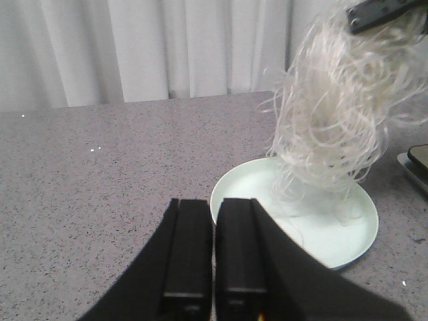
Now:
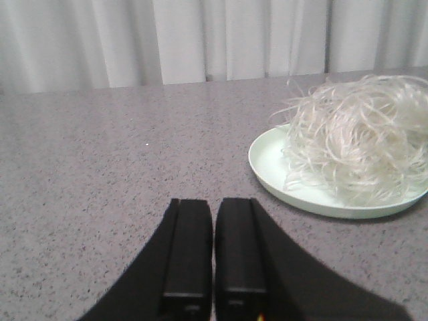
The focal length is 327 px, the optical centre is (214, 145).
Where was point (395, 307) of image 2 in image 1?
on the gripper
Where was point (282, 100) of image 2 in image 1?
[244, 123]
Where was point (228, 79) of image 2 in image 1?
[191, 96]
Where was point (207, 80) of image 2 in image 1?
[170, 97]
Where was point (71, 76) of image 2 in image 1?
[26, 93]
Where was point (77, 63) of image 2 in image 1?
[32, 80]
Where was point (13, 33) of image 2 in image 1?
out of view
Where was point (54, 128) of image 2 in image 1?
[11, 161]
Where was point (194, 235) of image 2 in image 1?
on the gripper
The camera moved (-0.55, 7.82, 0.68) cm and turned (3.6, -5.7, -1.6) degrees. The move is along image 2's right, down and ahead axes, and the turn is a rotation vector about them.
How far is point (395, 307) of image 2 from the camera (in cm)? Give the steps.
Same point in image 1: it moves with the camera, so can't triangulate
Depth by eye ≈ 6.0 cm
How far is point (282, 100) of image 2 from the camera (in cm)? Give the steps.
Same point in image 1: (244, 123)
Lens distortion: small
Without the rotation = (244, 123) rotated by (-3.6, 5.7, 1.6) degrees = (277, 145)
Disparity in y = 145 − 100 = 45 px
Pixels from centre = 145 − 145 = 0 px
Depth = (focal length × move down − pixels from centre × move ahead) ÷ disparity = (327 × 7.82 − 0 × 0.68) ÷ 45 = (2557.14 − 0) ÷ 45 = 2557.14 ÷ 45 = 56.8 cm
